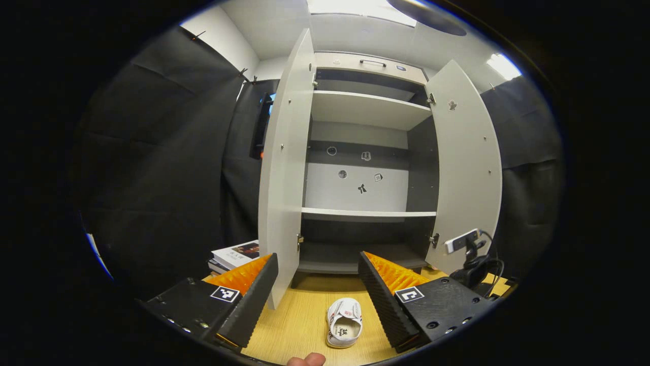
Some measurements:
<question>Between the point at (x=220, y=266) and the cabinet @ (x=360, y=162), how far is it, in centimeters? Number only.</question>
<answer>71.3</answer>
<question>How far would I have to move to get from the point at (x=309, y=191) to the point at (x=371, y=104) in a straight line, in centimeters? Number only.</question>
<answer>48.1</answer>
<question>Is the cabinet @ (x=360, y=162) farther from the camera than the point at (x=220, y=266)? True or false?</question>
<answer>true</answer>
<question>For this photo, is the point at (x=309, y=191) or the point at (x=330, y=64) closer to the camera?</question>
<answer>point at (x=330, y=64)</answer>
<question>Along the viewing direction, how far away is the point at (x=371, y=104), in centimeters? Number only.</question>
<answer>48.6</answer>
